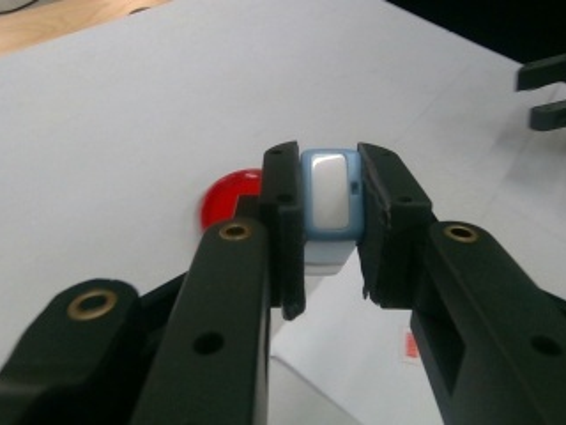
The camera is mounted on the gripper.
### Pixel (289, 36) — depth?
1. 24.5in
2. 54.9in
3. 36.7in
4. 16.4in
4

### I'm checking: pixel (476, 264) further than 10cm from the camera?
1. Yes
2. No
2

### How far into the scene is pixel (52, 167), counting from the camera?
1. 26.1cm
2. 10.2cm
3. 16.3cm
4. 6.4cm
1

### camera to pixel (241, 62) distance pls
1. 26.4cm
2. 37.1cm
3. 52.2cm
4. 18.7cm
2

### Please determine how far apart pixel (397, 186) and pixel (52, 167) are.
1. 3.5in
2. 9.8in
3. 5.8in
2

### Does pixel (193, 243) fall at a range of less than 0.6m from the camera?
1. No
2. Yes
2

